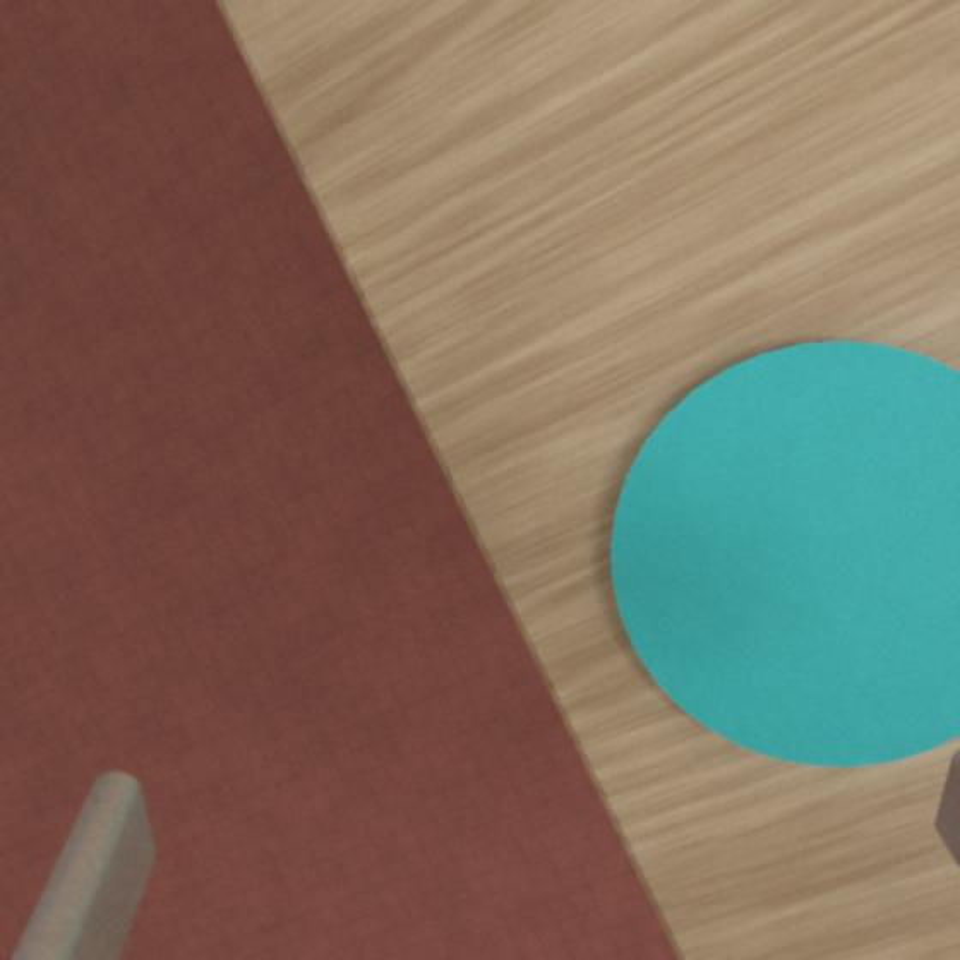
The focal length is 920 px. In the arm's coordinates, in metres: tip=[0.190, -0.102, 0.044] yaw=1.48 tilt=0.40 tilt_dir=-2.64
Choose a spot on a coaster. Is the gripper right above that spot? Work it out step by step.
Coaster: pixel (803, 554)
Going straight down, the gripper lands at: (608, 590)
Offset right in the image ≈ 0.042 m
Offset up in the image ≈ 0.010 m
Image right, in the arm's axes = (cos(yaw), sin(yaw)) = (cos(1.48), sin(1.48)) = (0.091, 0.996)
Image up, in the arm's axes = (-sin(yaw), cos(yaw)) = (-0.996, 0.091)
Move = offset right × image right + offset up × image up = 0.042 × (0.091, 0.996) + 0.010 × (-0.996, 0.091) = (-0.006, 0.043) m
Target = tip + move = (0.190, -0.102) + (-0.006, 0.043) = (0.184, -0.059) m
Length of the move = √((-0.006)² + 0.043²) = 0.043 m
Lined up (within 0.02 m)? 0.043 ≥ 0.02, so no
